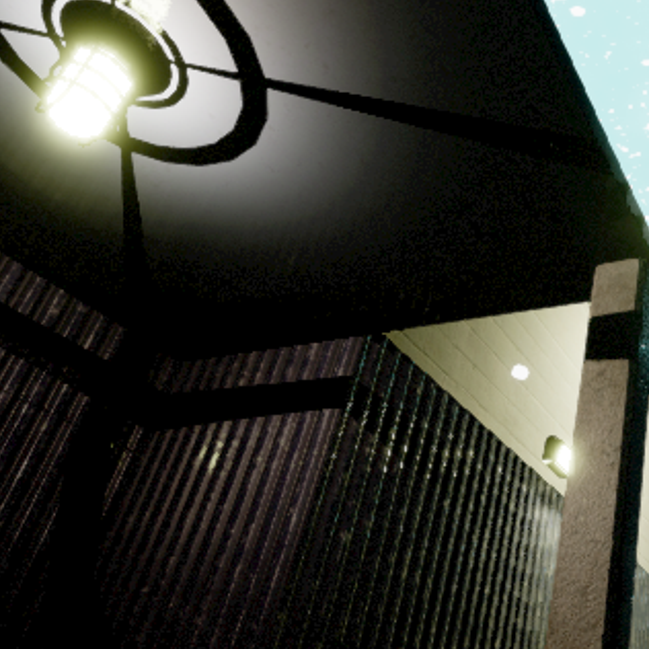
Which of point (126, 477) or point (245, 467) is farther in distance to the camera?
point (126, 477)

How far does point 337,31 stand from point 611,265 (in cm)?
161

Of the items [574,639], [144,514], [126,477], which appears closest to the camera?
[574,639]

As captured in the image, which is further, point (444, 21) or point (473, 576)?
point (473, 576)

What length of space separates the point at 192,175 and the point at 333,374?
1551mm

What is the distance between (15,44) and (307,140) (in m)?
1.25

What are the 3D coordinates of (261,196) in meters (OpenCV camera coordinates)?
(-0.28, -0.63, 3.49)

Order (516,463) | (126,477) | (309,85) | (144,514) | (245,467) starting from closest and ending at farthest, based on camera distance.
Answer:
(309,85) < (245,467) < (144,514) < (126,477) < (516,463)

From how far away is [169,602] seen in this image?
13.9 ft

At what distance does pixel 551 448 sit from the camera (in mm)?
6126

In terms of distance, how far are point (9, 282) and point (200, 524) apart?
2097 mm

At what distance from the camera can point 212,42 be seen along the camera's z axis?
2.76m

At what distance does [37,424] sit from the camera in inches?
195

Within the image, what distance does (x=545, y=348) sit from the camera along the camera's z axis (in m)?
6.47

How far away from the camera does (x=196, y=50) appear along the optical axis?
2830 millimetres

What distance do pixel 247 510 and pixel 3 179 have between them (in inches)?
92.0

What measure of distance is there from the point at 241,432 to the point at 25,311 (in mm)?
1686

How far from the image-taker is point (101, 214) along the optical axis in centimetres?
414

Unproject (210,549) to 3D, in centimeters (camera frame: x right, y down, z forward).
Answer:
(-69, 143, 426)

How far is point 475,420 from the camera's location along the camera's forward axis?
531 centimetres

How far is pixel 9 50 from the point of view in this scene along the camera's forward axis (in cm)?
321

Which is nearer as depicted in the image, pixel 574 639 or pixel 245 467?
pixel 574 639

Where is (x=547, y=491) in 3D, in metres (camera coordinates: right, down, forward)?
(2.21, 1.66, 6.13)
